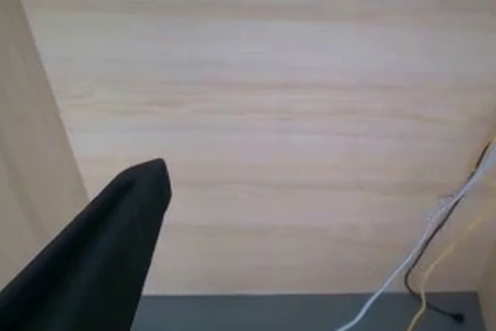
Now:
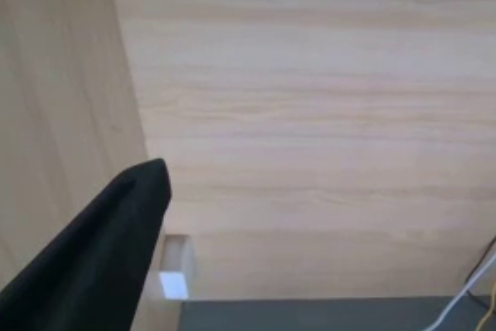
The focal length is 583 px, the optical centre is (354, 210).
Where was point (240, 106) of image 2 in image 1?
[155, 97]
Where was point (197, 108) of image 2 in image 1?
[112, 99]
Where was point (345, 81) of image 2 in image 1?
[259, 74]
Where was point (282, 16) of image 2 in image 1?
[186, 8]
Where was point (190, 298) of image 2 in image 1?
hidden
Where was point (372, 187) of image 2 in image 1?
[299, 181]
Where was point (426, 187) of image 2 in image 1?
[354, 181]
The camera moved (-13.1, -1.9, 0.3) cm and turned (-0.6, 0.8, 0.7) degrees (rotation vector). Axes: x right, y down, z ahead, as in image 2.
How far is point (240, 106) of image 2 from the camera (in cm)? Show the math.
Same point in image 1: (155, 97)
Lens distortion: small
Without the rotation = (155, 97) rotated by (0.6, -0.8, -0.7) degrees = (144, 93)
Parallax in x = 144 - 240 = -96 px
Pixels from centre = 144 - 354 = -210 px
Depth = (focal length * move right - pixels from centre * move ahead) / parallax = (583 * (-13.1) - (-210) * 0.3) / (-96) = (-7637.3 - (-63)) / (-96) = -7574.3 / (-96) = 78.9 cm
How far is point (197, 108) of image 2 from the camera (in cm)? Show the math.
Same point in image 1: (112, 99)
Lens distortion: small
Without the rotation = (112, 99) rotated by (0.6, -0.8, -0.7) degrees = (101, 95)
Parallax in x = 101 - 197 = -96 px
Pixels from centre = 101 - 354 = -253 px
Depth = (focal length * move right - pixels from centre * move ahead) / parallax = (583 * (-13.1) - (-253) * 0.3) / (-96) = (-7637.3 - (-75.9)) / (-96) = -7561.4 / (-96) = 78.8 cm
